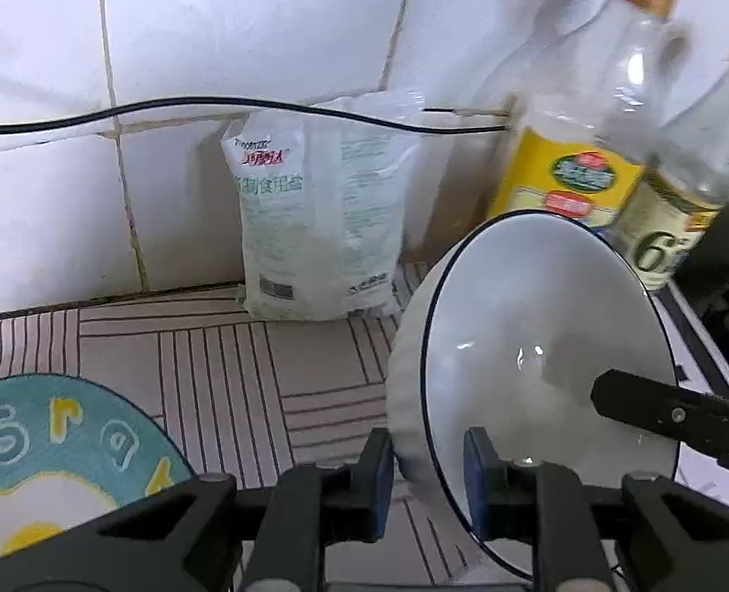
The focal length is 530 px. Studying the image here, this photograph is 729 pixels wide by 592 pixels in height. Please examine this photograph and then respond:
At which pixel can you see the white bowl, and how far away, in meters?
(519, 361), 0.171 meters

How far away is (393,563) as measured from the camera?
24.3 cm

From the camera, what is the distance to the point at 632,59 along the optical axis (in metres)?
0.22

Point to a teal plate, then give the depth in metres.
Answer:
(22, 482), 0.221 metres

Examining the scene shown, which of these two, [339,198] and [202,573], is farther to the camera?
[339,198]

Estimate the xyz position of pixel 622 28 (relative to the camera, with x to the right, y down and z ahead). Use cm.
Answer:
(12.1, -13.3, 21.6)

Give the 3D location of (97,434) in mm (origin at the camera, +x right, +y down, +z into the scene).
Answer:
(-134, 66, 236)

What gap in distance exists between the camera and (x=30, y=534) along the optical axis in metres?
0.21

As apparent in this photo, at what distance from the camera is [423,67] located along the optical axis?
0.868 feet

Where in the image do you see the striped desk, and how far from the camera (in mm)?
(292,361), 317 mm

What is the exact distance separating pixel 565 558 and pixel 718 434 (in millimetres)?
117

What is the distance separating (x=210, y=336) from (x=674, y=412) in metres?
0.26

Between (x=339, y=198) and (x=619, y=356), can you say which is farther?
(x=339, y=198)

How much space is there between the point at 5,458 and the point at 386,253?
9.44 inches

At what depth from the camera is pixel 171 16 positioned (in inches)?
8.32

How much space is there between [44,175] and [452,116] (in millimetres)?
233

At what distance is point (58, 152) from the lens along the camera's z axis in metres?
0.24

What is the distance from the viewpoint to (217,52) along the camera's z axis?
23.2 centimetres

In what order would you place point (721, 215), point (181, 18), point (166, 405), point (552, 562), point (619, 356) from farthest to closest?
1. point (721, 215)
2. point (166, 405)
3. point (181, 18)
4. point (619, 356)
5. point (552, 562)

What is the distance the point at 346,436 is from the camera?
289 mm

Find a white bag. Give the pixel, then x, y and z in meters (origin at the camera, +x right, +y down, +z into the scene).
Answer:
[324,212], at (-0.021, -0.042, 0.270)
